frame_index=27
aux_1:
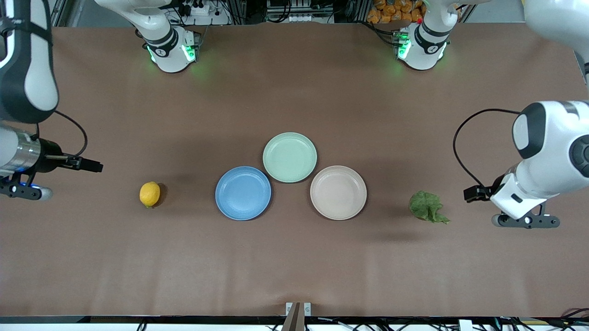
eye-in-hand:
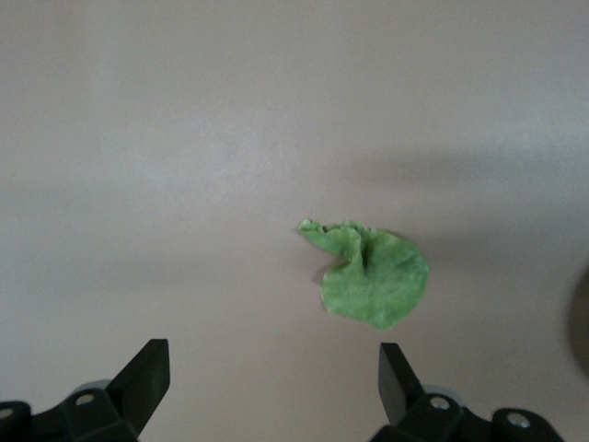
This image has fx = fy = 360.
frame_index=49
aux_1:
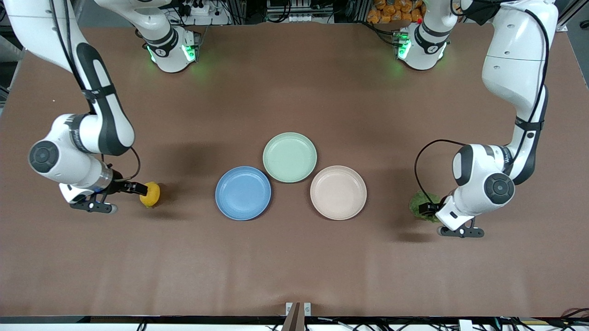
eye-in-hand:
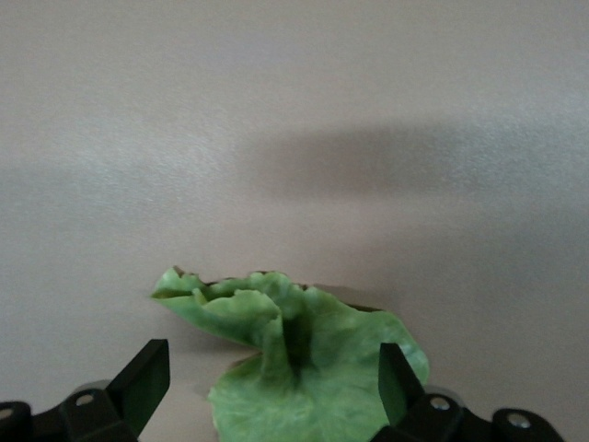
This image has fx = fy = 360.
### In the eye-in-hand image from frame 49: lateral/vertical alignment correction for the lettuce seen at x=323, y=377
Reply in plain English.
Needs 2 centimetres to the right and 1 centimetre down to point at the lettuce seen at x=323, y=377.

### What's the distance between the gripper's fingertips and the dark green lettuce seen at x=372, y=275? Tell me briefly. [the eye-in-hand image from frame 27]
It measures 23 centimetres.

